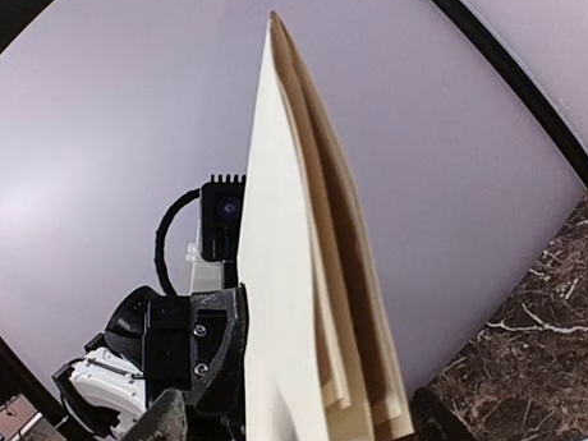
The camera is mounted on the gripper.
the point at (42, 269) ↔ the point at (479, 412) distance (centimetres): 69.7
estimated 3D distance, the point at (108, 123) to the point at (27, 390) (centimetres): 48.7
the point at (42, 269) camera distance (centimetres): 64.9
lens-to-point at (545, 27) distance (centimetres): 58.1
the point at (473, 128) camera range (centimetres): 72.1
